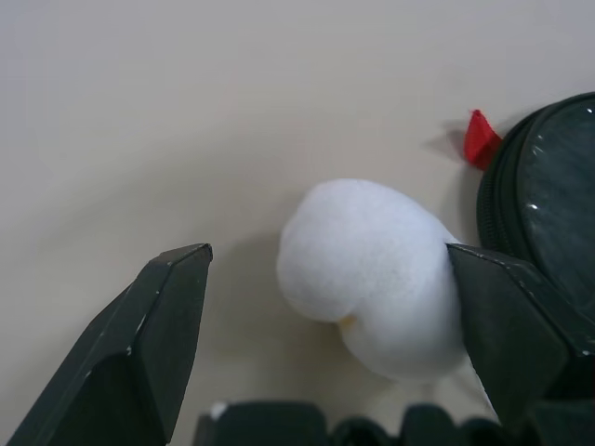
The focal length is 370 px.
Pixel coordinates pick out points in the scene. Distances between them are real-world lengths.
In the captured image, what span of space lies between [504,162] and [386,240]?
0.287 ft

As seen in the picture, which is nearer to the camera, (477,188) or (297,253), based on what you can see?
(297,253)

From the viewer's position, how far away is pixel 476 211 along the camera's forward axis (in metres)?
0.150

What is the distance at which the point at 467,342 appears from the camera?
8.6 cm

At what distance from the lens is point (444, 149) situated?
16.8 centimetres

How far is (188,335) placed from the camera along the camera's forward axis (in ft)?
0.269

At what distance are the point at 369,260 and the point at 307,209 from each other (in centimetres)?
2.1

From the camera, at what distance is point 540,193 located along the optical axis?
139 mm

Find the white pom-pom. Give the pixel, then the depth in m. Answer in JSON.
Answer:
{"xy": [372, 275], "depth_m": 0.090}

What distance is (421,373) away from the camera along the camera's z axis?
0.299ft

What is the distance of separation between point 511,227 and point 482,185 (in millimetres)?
24

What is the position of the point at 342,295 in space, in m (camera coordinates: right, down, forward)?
(0.011, 0.017, 0.091)

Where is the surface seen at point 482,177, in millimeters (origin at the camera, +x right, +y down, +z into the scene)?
(78, -21, 153)

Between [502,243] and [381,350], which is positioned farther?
[502,243]

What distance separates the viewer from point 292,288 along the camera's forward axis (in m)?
0.095

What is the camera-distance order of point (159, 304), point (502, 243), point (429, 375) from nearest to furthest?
point (159, 304)
point (429, 375)
point (502, 243)

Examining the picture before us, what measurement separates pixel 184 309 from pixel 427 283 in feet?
0.187

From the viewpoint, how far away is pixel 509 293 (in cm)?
7.1
